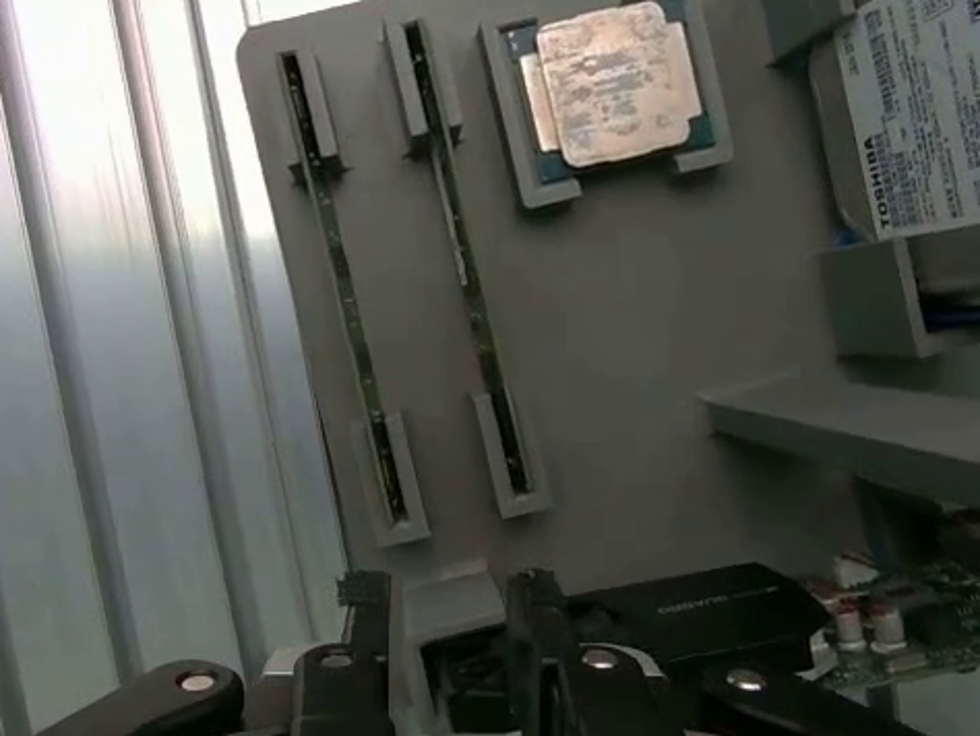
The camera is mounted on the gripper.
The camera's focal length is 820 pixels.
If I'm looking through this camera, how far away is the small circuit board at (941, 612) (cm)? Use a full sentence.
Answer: The depth of the small circuit board at (941, 612) is 19.2 centimetres.
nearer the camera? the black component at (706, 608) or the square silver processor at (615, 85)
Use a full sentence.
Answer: Measured from the camera, the closer of the black component at (706, 608) and the square silver processor at (615, 85) is the black component.
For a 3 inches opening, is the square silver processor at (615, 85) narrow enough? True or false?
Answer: true
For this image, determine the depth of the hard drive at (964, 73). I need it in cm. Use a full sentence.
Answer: From the lens, the hard drive at (964, 73) is about 18.3 centimetres away.
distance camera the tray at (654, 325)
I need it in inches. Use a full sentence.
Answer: The distance between the lens and the tray at (654, 325) is 9.8 inches.
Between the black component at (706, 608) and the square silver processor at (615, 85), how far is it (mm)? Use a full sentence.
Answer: The straight-line distance between the square silver processor at (615, 85) and the black component at (706, 608) is 146 millimetres.
